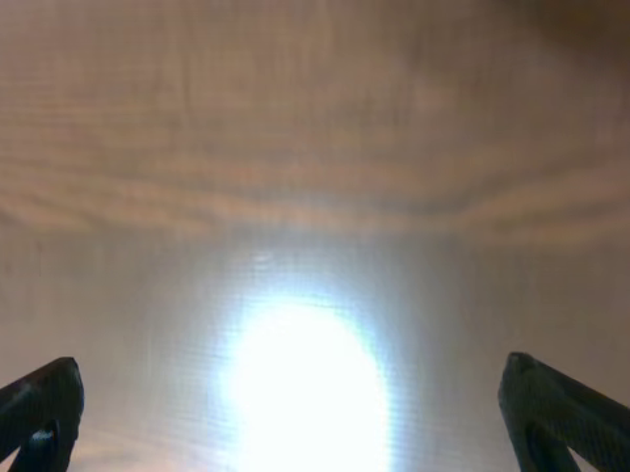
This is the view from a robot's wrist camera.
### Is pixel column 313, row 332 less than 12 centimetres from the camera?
nope

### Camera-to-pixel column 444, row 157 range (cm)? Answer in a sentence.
Looking through the camera, pixel column 444, row 157 is about 24.0 centimetres away.

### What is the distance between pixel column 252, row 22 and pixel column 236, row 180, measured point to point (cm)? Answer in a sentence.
Going straight from pixel column 252, row 22 to pixel column 236, row 180 covers 9.5 centimetres.

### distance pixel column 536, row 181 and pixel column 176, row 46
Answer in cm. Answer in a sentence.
The actual distance between pixel column 536, row 181 and pixel column 176, row 46 is close to 22.8 centimetres.

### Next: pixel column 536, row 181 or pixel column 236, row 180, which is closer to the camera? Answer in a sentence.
Weighing pixel column 536, row 181 against pixel column 236, row 180 for camera distance, the nearer is pixel column 536, row 181.

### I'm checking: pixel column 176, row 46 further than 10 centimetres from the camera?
yep

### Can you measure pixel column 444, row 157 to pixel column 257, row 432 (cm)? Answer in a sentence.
Pixel column 444, row 157 and pixel column 257, row 432 sit about 21.8 centimetres from each other.

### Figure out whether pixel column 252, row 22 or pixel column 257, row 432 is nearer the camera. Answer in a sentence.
Depth-wise, of pixel column 257, row 432 and pixel column 252, row 22, the nearer is pixel column 252, row 22.

